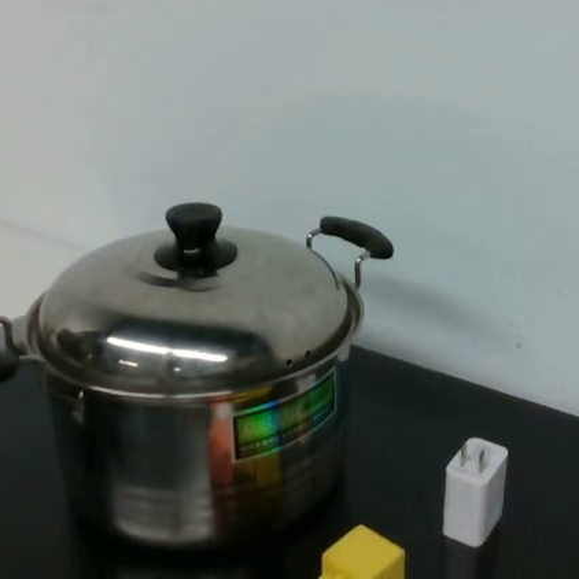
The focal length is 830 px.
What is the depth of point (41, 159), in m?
1.006
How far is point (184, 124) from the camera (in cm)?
86.2
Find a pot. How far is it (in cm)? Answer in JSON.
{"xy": [185, 457], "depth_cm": 51.2}
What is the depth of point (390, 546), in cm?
50.9
